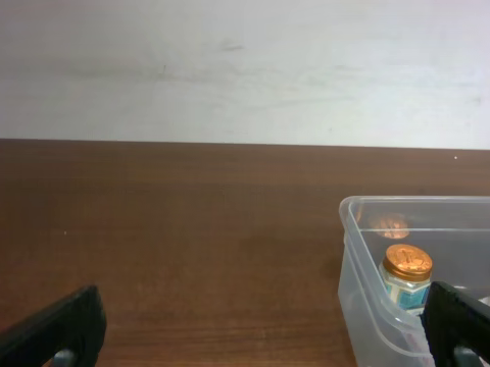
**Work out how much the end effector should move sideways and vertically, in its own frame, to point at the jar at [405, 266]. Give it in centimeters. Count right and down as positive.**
(11.3, 10.6)

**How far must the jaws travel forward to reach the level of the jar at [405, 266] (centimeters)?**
14.1

